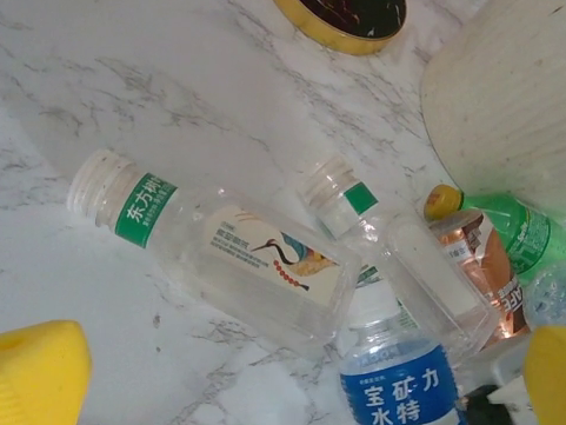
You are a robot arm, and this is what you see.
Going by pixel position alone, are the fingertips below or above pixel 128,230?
Below.
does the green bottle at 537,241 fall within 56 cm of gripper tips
Yes.
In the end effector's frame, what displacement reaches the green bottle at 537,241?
Right by 18.5 cm, down by 13.7 cm, forward by 24.3 cm.
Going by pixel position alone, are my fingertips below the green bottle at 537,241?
Yes.
